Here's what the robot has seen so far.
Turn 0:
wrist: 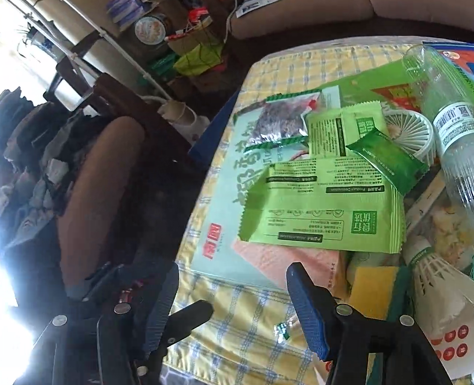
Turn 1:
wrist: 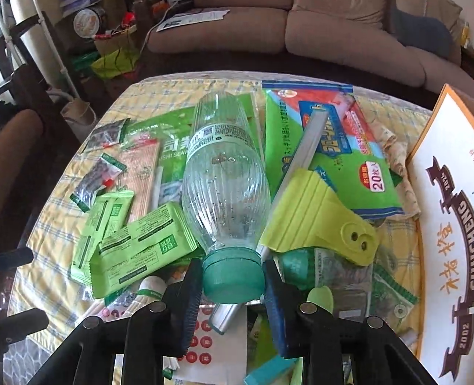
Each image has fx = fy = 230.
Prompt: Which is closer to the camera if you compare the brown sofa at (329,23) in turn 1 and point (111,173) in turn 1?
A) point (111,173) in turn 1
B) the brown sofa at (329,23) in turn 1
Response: A

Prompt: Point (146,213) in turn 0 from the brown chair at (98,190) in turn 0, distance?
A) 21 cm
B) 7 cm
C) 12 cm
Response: A

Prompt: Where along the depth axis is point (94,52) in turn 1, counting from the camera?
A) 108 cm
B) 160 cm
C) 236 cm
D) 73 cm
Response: A

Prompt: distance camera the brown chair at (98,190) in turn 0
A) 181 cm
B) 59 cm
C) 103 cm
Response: B

